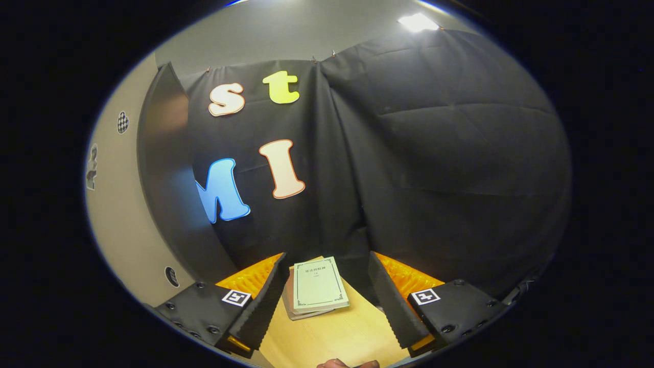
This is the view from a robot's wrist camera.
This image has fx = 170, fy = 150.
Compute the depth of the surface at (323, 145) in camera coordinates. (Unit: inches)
The camera depth at the surface at (323, 145) is 33.2 inches.
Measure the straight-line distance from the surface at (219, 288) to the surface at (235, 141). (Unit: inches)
As the crow flies, the surface at (219, 288) to the surface at (235, 141) is 30.2 inches.
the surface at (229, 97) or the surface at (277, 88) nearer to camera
Between the surface at (229, 97) and the surface at (277, 88), the one that comes first in depth is the surface at (229, 97).
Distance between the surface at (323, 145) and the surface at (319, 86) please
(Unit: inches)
From the surface at (323, 145) to the surface at (319, 86) it is 18.1 inches.
